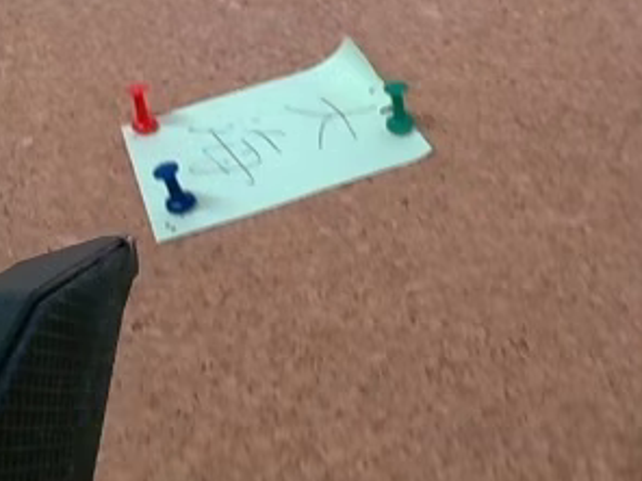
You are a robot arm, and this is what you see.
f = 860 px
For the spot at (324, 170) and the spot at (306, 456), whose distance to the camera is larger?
The spot at (324, 170).
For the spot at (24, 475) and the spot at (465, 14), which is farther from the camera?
The spot at (465, 14).
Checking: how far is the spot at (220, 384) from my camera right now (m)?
0.182m.
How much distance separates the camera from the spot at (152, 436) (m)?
0.175m.
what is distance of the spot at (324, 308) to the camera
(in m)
0.193m.
